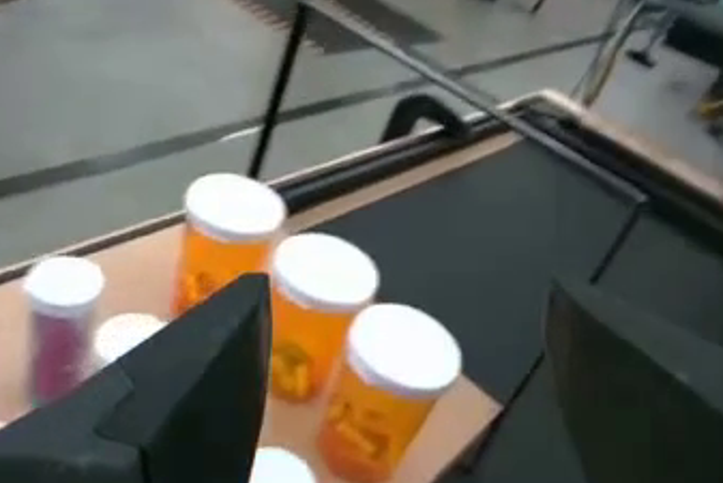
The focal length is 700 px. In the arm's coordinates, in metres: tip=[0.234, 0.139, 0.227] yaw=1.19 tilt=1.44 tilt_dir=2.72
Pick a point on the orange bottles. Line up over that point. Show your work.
Orange bottles: pixel (314, 316)
Going straight down, the gripper lands: below the picture
Offset right in the picture ≈ 0.010 m
Offset up in the picture ≈ 0.136 m
Picture right, in the arm's axes = (cos(yaw), sin(yaw)) = (cos(1.19), sin(1.19)) = (0.372, 0.928)
Picture up, in the arm's axes = (-sin(yaw), cos(yaw)) = (-0.928, 0.372)
Move = offset right × picture right + offset up × picture up = 0.010 × (0.372, 0.928) + 0.136 × (-0.928, 0.372) = (-0.122, 0.060) m
Goal = tip + move = (0.234, 0.139) + (-0.122, 0.060) = (0.112, 0.199) m
Length of the move = √((-0.122)² + 0.060²) = 0.136 m
Lined up already (within 0.02 m)? 0.136 ≥ 0.02, so no
